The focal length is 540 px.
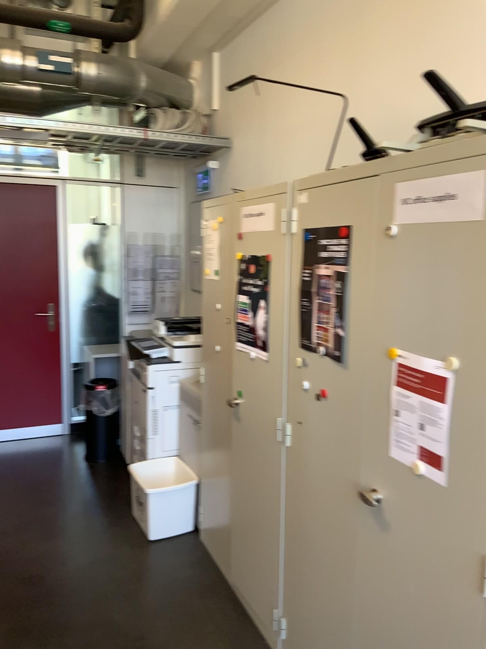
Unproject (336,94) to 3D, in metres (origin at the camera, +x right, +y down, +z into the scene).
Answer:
(0.44, -1.04, 2.51)

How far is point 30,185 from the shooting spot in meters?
4.34

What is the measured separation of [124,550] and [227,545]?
2.24 feet

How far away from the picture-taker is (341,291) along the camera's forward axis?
1.64 metres

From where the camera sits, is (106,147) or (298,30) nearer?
(298,30)

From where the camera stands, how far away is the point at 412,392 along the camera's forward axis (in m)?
1.34

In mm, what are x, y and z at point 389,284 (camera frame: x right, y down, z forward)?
(389, -88, 1421)

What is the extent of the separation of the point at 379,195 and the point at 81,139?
2.82 meters

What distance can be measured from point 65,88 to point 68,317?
198 cm

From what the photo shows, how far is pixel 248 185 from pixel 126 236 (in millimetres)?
1671

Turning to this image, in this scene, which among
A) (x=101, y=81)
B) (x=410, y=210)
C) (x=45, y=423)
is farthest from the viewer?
(x=45, y=423)

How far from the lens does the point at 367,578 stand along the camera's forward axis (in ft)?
5.13

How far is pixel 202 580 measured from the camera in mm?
2645

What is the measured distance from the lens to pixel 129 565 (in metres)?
2.78

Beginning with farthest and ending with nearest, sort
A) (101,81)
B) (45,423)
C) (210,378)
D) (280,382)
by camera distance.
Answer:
(45,423) > (101,81) > (210,378) > (280,382)

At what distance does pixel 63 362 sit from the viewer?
15.5 ft

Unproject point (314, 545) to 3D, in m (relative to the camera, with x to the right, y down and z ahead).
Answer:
(0.25, 0.78, 1.84)

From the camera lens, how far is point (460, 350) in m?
1.20

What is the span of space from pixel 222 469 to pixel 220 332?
2.16 ft

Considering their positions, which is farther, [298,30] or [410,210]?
[298,30]

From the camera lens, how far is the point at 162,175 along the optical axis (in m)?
4.76

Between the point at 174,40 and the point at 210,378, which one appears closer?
the point at 210,378

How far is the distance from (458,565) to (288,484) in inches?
32.8
